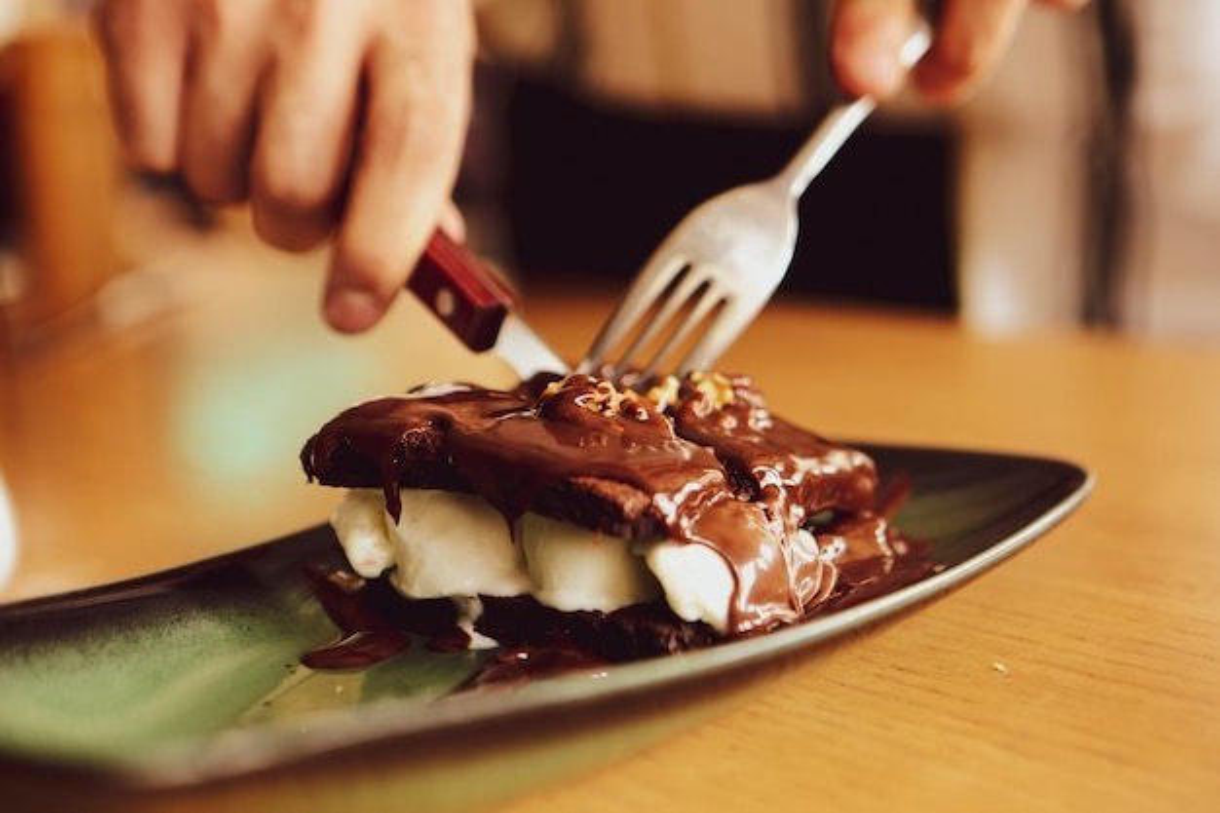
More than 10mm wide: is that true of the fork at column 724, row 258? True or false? true
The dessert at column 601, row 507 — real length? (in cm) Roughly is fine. 11cm
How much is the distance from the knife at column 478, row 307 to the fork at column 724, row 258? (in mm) 54mm
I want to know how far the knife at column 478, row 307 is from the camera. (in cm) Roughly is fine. 46cm
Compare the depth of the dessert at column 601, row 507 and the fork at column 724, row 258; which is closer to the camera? the dessert
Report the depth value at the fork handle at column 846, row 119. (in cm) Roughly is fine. 49cm
